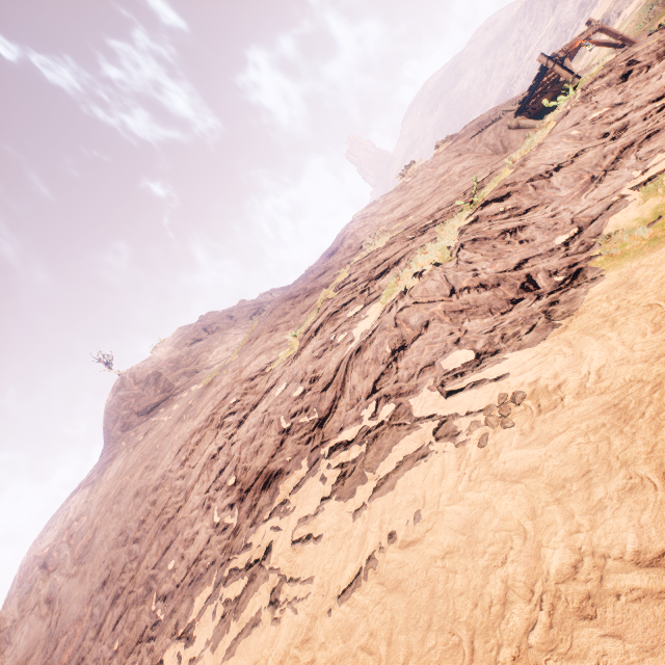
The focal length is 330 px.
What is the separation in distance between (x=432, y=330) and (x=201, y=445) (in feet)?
32.8

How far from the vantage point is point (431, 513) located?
308 cm

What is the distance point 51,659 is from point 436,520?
20.1m

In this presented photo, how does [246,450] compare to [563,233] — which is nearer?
[563,233]

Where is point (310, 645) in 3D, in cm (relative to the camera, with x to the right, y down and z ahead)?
(-21, 295, 313)

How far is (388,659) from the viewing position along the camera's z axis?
233 centimetres

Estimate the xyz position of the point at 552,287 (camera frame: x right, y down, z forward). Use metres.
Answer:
(3.05, -0.63, 4.62)

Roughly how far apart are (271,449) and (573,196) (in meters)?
7.88

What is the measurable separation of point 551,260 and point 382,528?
174 inches

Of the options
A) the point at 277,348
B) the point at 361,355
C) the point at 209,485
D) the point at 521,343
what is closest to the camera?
the point at 521,343

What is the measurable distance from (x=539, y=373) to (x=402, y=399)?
201 cm

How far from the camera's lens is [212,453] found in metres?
10.7

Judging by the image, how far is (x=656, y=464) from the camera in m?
1.78

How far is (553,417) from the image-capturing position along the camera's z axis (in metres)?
2.85

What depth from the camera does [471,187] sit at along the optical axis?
11.1 meters

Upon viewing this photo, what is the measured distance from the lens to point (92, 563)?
14859 mm

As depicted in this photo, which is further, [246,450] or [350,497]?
[246,450]

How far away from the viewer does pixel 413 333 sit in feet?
18.2

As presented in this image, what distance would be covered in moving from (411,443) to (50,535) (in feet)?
86.4

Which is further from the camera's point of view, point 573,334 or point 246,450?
point 246,450

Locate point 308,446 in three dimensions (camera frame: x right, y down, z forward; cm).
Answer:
(-48, 222, 648)

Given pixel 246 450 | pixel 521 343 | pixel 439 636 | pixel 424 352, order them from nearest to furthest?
pixel 439 636, pixel 521 343, pixel 424 352, pixel 246 450

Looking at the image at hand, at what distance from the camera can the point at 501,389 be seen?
3.66m
